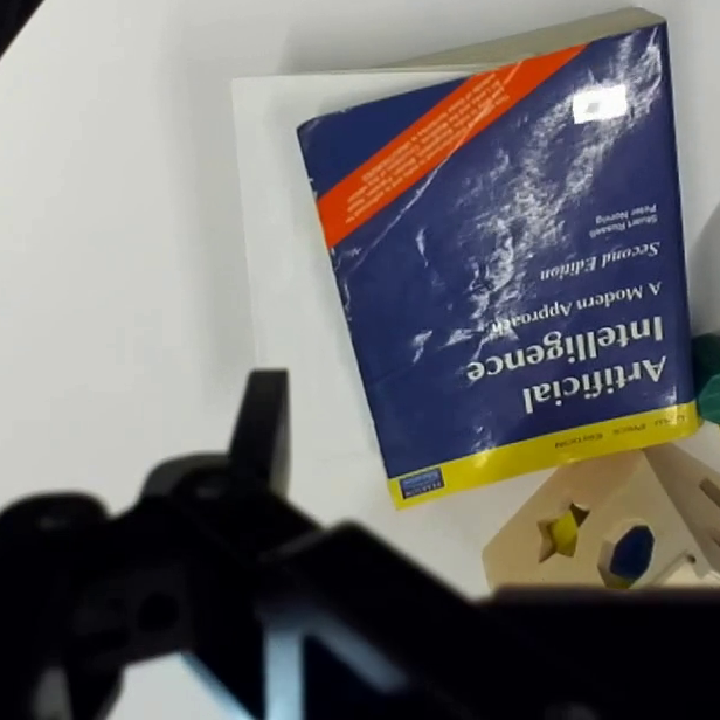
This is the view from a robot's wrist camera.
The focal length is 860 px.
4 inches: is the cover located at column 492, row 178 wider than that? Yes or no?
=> Yes
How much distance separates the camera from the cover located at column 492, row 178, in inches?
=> Roughly 16.7 inches
